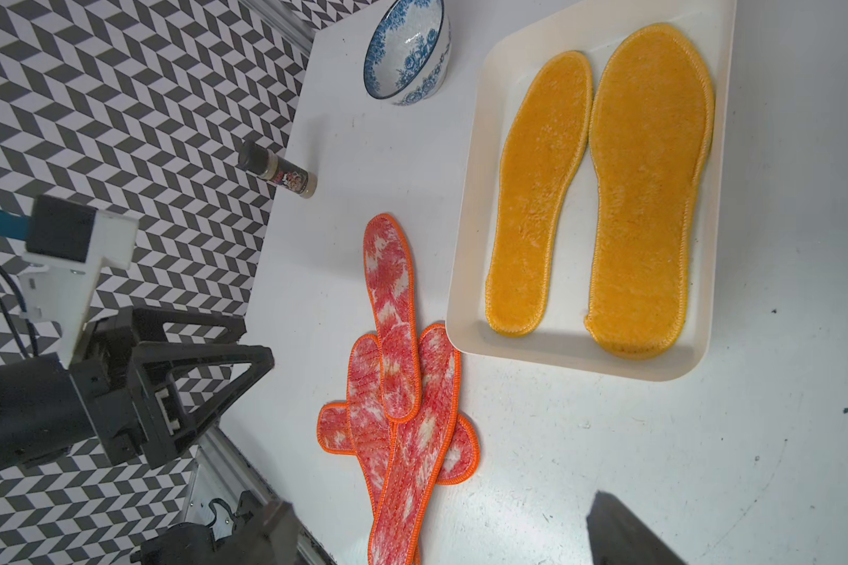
gripper left of the shallow white box @ (691, 2)? Write 1 for yes and 0 for no. Answer: 1
Which direction should the gripper move sideways to give the yellow insole @ (546, 139) a wide berth? Answer: left
Would the gripper's fingertips pass the shallow white box @ (691, 2) on a forward move of 40 centimetres? Write 1 for yes and 0 for no. Answer: 1
The yellow insole @ (546, 139) won't move. To reach it, does the shallow white box @ (691, 2) go up or down in the image? Answer: down
